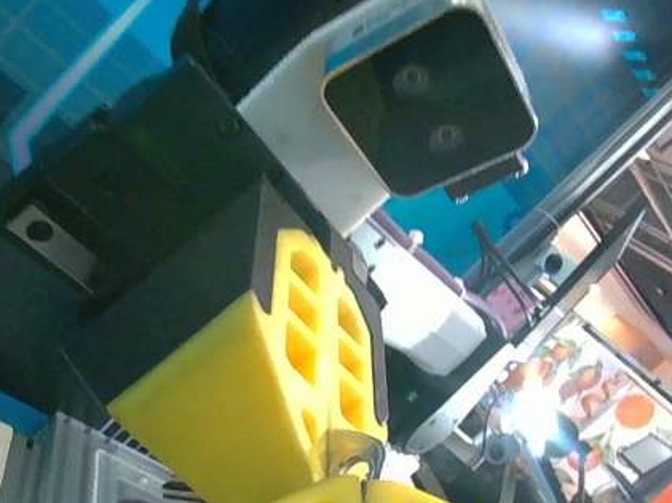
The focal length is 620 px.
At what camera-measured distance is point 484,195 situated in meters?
0.808

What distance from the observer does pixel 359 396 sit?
0.135m

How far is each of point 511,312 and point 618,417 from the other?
3.447m

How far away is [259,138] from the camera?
15.3 centimetres

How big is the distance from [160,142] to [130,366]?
0.178 feet

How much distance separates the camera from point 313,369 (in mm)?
121

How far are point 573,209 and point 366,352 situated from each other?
0.747 metres

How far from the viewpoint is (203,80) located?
0.466ft

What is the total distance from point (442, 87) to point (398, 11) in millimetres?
20

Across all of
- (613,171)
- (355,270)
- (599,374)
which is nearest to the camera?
(355,270)

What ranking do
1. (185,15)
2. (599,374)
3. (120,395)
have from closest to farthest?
(120,395)
(185,15)
(599,374)

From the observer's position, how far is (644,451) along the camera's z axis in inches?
130.28

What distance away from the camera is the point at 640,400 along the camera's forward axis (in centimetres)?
361.2

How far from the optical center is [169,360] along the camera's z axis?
113 millimetres

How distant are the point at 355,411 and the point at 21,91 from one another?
0.598 meters

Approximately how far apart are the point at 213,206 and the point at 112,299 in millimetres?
37

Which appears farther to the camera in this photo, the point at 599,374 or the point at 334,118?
the point at 599,374

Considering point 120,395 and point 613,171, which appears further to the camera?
point 613,171

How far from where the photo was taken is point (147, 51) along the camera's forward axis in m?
0.629

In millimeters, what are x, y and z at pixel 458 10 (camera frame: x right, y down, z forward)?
(27, -52, 136)

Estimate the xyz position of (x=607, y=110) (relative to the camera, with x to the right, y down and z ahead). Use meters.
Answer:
(0.354, -0.183, 0.809)

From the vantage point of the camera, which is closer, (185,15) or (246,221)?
(246,221)

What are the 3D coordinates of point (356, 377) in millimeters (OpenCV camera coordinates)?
(5, 29, 141)
